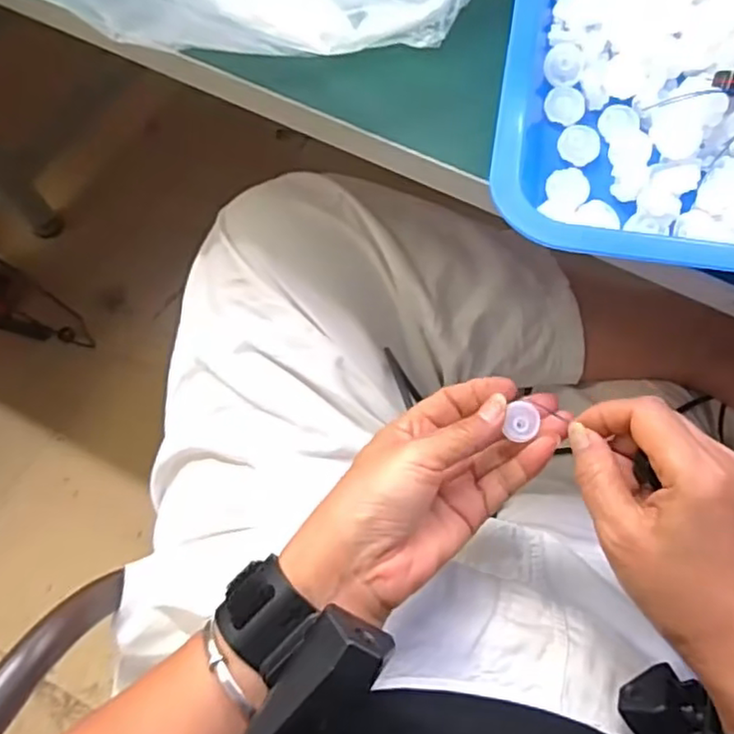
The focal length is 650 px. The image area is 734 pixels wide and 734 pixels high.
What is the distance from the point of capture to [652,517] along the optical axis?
0.265 m

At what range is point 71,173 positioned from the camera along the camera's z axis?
1.346 m

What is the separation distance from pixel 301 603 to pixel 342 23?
10.39 inches

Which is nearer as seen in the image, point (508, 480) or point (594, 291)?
point (508, 480)

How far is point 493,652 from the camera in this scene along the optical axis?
0.337m

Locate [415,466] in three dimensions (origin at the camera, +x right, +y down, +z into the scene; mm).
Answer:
(25, 46, 298)

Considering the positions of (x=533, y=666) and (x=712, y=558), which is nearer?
(x=712, y=558)

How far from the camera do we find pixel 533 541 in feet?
1.421

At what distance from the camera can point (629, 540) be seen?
264mm

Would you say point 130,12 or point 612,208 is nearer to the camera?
point 612,208

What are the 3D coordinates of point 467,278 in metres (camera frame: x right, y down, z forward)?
(0.077, -0.064, 0.477)

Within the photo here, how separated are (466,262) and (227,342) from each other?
176mm

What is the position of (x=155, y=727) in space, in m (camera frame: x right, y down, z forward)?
(-0.084, 0.151, 0.285)

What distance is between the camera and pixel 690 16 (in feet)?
1.079

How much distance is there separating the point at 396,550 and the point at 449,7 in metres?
0.284

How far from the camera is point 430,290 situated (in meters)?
0.462

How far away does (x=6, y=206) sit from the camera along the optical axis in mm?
1237

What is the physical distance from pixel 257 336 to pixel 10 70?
1101 mm

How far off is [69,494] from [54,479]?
0.034m

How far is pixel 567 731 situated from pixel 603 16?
1.224 ft

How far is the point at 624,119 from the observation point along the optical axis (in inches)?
12.66

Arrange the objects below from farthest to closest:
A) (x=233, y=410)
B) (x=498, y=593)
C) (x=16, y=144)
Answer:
(x=16, y=144)
(x=233, y=410)
(x=498, y=593)

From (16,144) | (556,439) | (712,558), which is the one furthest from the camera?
(16,144)
